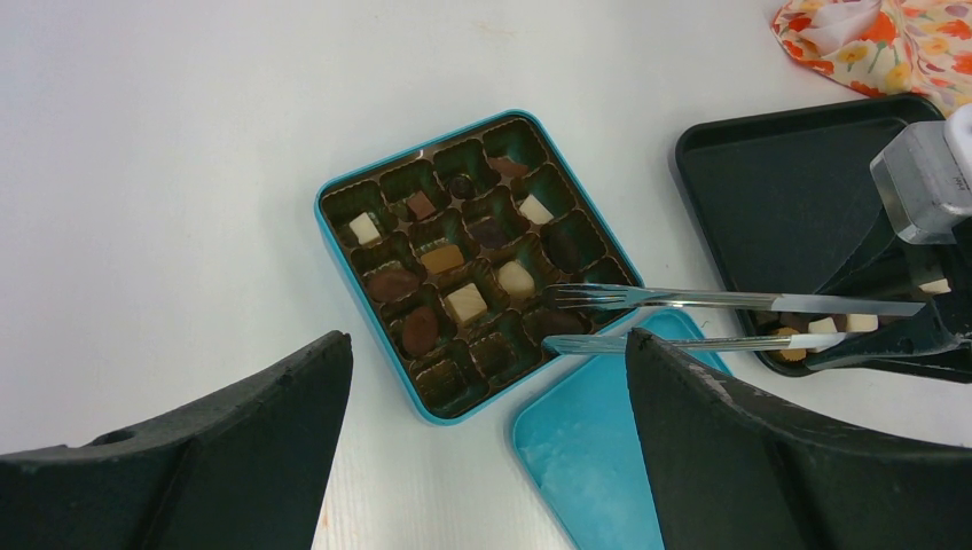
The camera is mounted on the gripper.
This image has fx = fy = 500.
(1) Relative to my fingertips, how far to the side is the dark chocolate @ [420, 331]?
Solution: Laterally, the dark chocolate @ [420, 331] lies away from the gripper tips by 1.9in left.
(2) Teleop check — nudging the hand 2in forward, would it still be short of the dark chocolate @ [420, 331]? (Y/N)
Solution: Y
